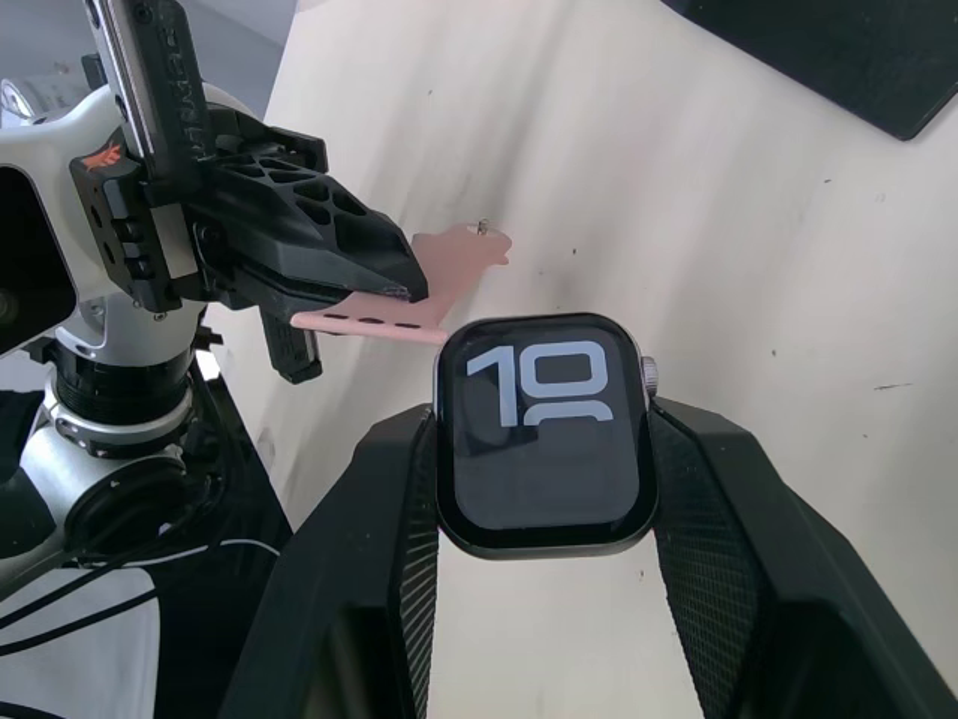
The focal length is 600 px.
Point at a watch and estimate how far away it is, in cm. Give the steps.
Location: (545, 435)
Edge pixels: (536, 317), (552, 556)
Size in the image = √((552 - 536)² + (556 - 317)²) = 240 px
Physical size ≈ 3.9 cm
Depth = focal length × physical size / size in the image = 600 × 3.9 / 240 = 9.8 cm
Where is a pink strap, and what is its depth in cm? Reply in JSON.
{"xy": [452, 265], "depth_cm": 14.9}
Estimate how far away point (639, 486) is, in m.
0.09
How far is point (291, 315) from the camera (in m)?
0.14
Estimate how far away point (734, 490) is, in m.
0.07
